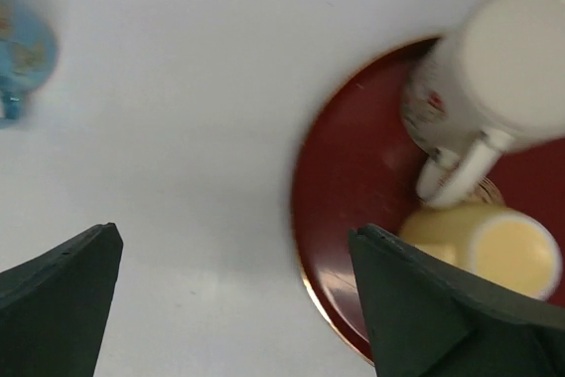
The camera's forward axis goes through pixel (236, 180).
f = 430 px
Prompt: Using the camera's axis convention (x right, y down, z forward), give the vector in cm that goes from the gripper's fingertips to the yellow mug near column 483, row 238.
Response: (15.4, 1.8, 11.5)

